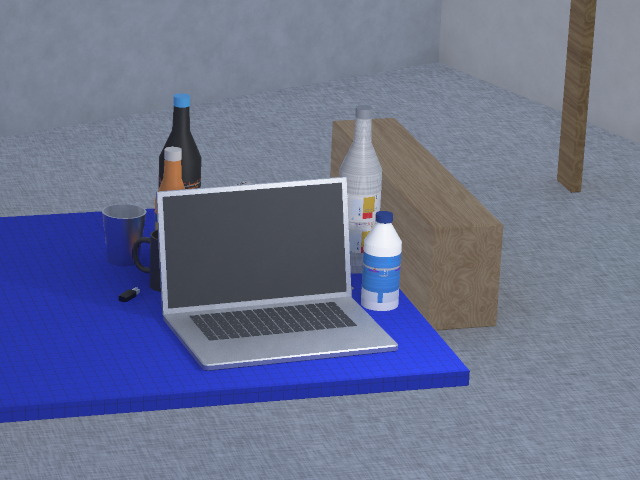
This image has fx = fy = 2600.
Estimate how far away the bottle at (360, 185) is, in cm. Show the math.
Physical size ≈ 30.8 cm
Edges: (360, 105), (360, 273)
Size in the image = 273 − 105 = 168 px
Distance from the camera = focal length × physical size ÷ size in the image = 2600 × 30.8 ÷ 168 = 476.7 cm
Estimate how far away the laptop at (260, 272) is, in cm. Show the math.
Physical size ≈ 34.1 cm
Edges: (161, 283), (349, 264)
Size in the image = √((349 − 161)² + (283 − 264)²) = 189 px
Distance from the camera = focal length × physical size ÷ size in the image = 2600 × 34.1 ÷ 189 = 469.1 cm
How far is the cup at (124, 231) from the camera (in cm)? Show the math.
Physical size ≈ 11.5 cm
Edges: (124, 204), (124, 265)
Size in the image = 265 − 204 = 61 px
Distance from the camera = focal length × physical size ÷ size in the image = 2600 × 11.5 ÷ 61 = 490.2 cm
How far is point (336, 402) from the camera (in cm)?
599.4
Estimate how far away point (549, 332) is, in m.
6.451
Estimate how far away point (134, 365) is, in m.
4.237
